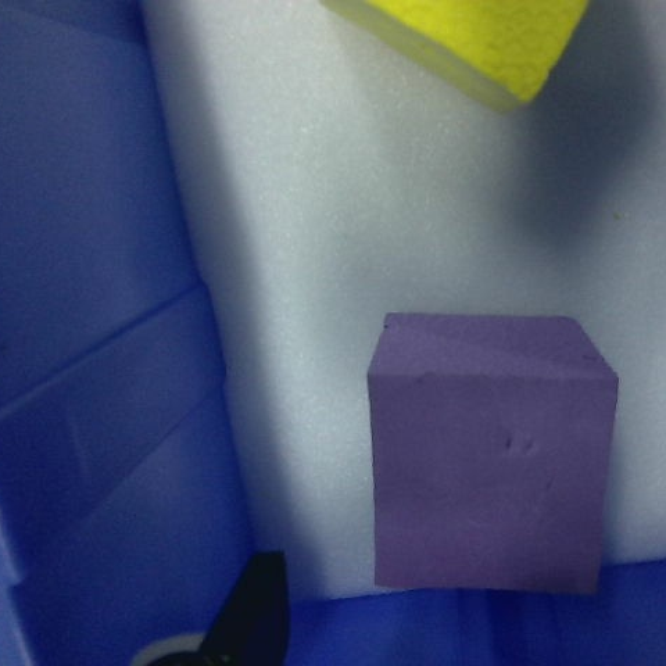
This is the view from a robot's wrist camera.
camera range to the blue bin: 147 millimetres
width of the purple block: 56 millimetres
